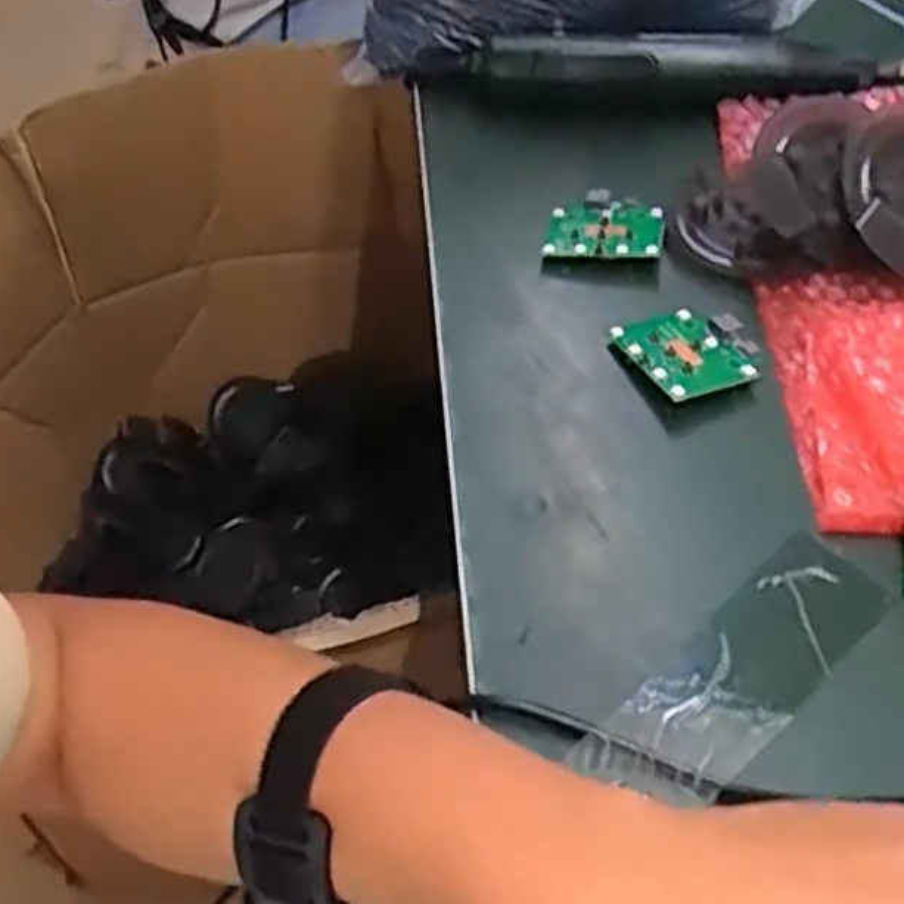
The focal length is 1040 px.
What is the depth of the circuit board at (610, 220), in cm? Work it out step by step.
Edge pixels: (547, 225), (665, 224)
Actual span ≈ 6.2 cm
Apparent span = √((665 − 547)² + (225 − 224)²) = 118 px
Distance from the camera = focal length × actual span / apparent span = 1040 × 6.2 / 118 = 54.6 cm
